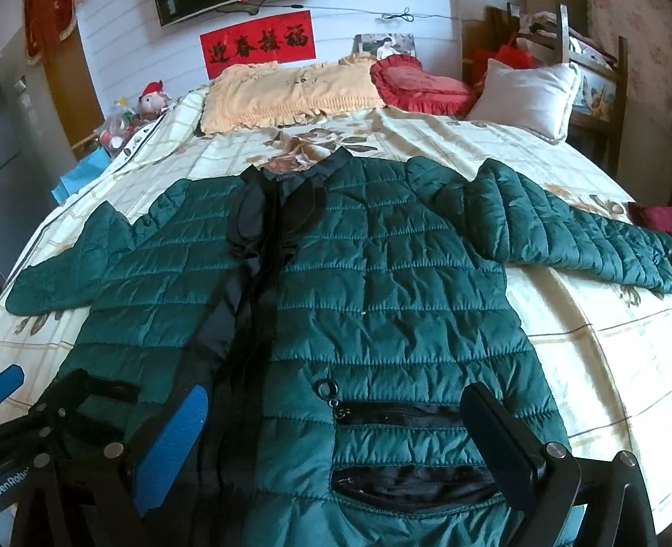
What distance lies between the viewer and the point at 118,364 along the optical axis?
0.689ft

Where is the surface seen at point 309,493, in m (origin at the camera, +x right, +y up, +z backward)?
(-0.014, -0.119, -0.133)

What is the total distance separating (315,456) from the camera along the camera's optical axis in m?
0.149

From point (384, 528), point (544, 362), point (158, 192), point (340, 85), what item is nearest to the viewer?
point (384, 528)

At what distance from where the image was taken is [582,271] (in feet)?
0.890

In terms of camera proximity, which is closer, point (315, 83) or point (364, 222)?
point (364, 222)

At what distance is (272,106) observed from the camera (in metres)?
0.930

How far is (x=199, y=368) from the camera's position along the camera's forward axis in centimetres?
19.4

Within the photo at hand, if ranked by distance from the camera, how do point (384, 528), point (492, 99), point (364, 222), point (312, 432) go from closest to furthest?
point (384, 528) → point (312, 432) → point (364, 222) → point (492, 99)

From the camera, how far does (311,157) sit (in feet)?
1.723

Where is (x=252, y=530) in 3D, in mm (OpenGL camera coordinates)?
(-45, -137, -114)

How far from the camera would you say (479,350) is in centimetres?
19.1

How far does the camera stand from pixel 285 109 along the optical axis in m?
0.931

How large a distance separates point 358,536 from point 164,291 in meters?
0.269

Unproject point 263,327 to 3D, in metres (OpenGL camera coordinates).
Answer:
(-0.056, -0.042, -0.225)

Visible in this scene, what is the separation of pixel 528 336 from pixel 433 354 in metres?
0.106

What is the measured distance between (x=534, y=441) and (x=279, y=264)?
24.5 cm

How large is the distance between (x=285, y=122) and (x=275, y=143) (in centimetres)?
41.4

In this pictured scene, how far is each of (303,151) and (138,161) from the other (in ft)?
2.240

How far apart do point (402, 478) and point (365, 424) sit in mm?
41

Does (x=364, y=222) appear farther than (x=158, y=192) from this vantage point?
No

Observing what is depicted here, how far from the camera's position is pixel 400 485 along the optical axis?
13.5 cm
